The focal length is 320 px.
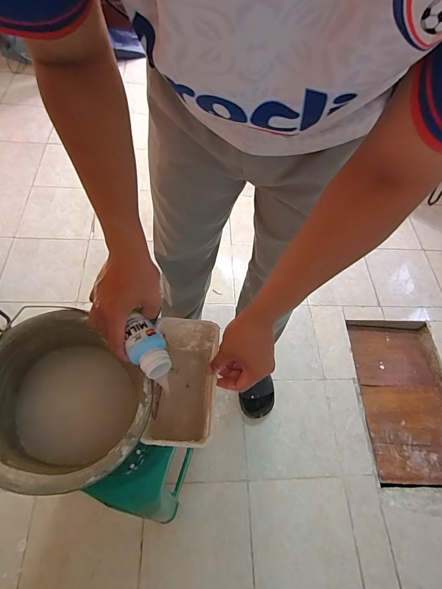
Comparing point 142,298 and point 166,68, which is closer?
point 166,68

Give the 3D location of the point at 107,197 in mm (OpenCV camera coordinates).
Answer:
(-144, -124, 410)

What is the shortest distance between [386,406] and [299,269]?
0.995 meters

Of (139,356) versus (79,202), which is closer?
(139,356)

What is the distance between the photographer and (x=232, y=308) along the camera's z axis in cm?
128.6

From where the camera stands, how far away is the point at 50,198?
154.0 cm

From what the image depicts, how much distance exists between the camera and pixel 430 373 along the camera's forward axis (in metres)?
1.235

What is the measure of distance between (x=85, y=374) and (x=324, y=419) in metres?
0.828

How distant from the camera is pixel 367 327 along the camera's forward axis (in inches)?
51.23

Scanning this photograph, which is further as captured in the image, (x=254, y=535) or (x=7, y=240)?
(x=7, y=240)

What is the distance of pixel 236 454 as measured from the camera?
100.9 cm

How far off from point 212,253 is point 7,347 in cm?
53.2

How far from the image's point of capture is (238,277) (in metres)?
1.376

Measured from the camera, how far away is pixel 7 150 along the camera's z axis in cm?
166.7

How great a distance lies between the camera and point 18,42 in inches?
80.68

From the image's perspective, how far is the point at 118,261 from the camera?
429 millimetres

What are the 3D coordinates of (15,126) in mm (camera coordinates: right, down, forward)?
(-1105, -907, 1743)

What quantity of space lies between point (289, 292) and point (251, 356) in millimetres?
107

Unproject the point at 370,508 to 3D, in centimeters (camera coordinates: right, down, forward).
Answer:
(43.9, 63.0, 95.5)

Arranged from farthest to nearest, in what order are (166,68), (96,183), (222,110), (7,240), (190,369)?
(7,240), (190,369), (96,183), (222,110), (166,68)

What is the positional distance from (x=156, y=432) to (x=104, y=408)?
0.101m

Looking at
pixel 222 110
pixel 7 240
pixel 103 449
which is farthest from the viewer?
pixel 7 240

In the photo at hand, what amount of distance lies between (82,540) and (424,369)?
127.8 cm
